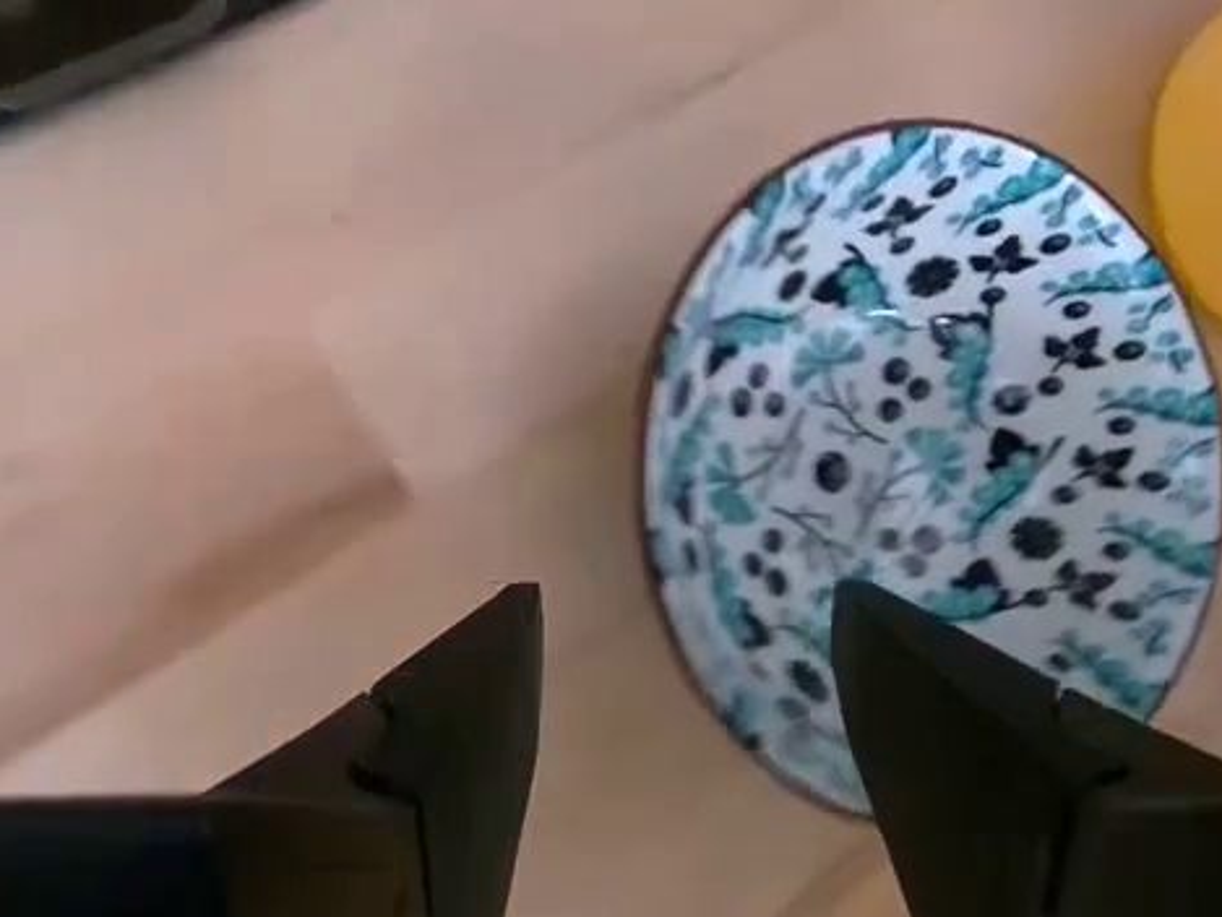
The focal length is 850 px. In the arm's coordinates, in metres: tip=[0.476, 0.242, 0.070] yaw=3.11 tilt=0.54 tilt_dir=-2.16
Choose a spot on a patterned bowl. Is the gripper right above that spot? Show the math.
Patterned bowl: pixel (934, 415)
Going straight down, the gripper lands at: (655, 607)
Offset right in the image ≈ 0.082 m
Offset up in the image ≈ 0.040 m
Image right, in the arm's axes = (cos(yaw), sin(yaw)) = (cos(3.11), sin(3.11)) = (-1.000, 0.032)
Image up, in the arm's axes = (-sin(yaw), cos(yaw)) = (-0.032, -1.000)
Move = offset right × image right + offset up × image up = 0.082 × (-1.000, 0.032) + 0.040 × (-0.032, -1.000) = (-0.083, -0.037) m
New position = tip + move = (0.476, 0.242) + (-0.083, -0.037) = (0.393, 0.205) m
Distance to move = √((-0.083)² + (-0.037)²) = 0.091 m
Lined up (within 0.02 m)? 0.091 ≥ 0.02, so no
